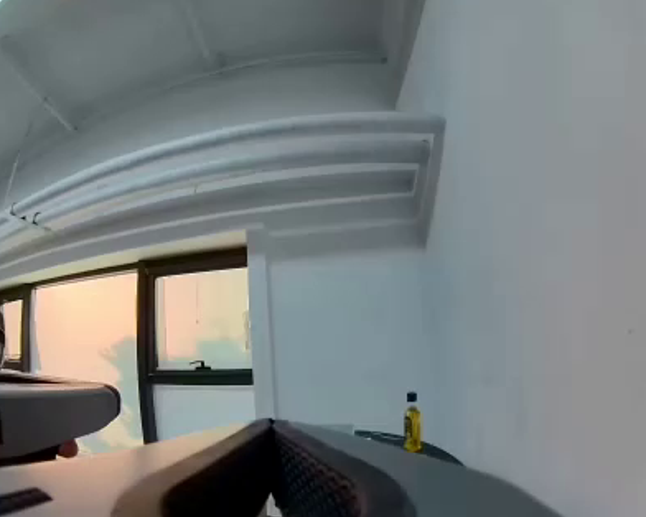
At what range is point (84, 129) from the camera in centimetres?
169.9

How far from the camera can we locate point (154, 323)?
5.259 ft

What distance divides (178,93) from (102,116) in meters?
0.863

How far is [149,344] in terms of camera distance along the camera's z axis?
1522 millimetres

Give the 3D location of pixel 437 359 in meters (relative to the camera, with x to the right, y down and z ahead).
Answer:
(0.672, 0.553, 1.318)

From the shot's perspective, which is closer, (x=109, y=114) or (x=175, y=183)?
(x=175, y=183)

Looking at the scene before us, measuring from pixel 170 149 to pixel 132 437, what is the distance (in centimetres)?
212.9

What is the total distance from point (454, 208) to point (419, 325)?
25.59 inches

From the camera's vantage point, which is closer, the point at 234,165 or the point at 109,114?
the point at 234,165

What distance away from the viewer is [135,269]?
66.21 inches

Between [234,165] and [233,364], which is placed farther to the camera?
[233,364]

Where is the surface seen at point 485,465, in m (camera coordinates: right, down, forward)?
(0.733, 0.820, 0.766)

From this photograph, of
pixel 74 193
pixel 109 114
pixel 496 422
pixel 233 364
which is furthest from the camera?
pixel 109 114

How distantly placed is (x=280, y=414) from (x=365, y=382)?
0.503m

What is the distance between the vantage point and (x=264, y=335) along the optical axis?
1309mm

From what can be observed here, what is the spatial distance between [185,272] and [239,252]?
1.480 feet

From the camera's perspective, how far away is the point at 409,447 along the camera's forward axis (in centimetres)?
71.8

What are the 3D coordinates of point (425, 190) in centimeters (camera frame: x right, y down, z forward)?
(60.0, -40.4, 144.7)

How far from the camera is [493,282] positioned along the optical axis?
910 mm

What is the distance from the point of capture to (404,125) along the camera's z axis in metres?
1.149

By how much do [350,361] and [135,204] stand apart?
1684mm

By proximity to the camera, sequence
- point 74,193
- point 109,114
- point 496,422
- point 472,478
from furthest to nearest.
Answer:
point 109,114, point 74,193, point 496,422, point 472,478

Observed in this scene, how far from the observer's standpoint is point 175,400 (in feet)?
4.691
